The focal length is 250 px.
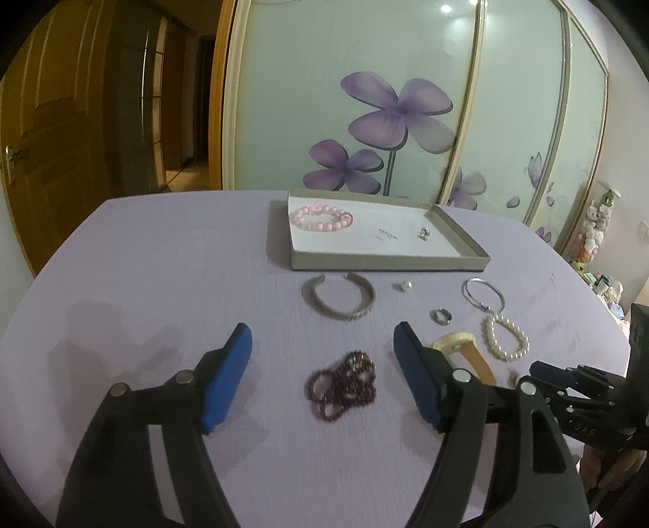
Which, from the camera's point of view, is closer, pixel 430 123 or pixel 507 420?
pixel 507 420

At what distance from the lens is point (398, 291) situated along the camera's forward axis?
27.4 centimetres

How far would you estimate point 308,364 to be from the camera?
0.616ft

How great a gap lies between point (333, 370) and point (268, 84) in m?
0.745

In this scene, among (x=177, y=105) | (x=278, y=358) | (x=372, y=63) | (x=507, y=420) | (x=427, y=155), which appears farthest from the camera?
(x=177, y=105)

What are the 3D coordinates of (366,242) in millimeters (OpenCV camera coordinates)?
(59, -32, 347)

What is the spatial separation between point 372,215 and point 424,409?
0.382m

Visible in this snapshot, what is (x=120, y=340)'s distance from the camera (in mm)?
163

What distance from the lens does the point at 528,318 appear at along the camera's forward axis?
0.851 feet

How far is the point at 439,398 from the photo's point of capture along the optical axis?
66 millimetres

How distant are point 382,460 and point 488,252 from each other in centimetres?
41.3

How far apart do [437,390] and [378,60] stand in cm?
85.3

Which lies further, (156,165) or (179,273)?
(156,165)

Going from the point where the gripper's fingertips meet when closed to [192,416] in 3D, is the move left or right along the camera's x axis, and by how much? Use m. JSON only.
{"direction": "left", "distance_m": 0.038}

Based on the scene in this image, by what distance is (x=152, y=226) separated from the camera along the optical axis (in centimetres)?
31.4

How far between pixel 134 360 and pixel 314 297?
0.185m

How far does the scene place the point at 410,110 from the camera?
68.9 cm

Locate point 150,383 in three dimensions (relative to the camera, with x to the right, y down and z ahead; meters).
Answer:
(-0.136, 0.092, 0.143)

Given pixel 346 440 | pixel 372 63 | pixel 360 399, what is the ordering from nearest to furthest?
pixel 346 440 < pixel 360 399 < pixel 372 63

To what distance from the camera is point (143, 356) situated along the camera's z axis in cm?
15.9

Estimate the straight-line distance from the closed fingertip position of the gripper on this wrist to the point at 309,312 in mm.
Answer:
103

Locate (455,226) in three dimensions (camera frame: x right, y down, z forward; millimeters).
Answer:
(238, -70, 404)

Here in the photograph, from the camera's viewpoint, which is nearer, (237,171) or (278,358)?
(278,358)

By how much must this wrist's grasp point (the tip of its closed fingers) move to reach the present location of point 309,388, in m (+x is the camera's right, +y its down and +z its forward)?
(-0.011, 0.057, 0.039)

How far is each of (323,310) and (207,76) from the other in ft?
12.567

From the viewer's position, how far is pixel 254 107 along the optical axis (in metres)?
0.614

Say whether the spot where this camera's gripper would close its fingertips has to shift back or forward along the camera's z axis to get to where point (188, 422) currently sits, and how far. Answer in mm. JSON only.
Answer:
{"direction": "back", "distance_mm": 79}
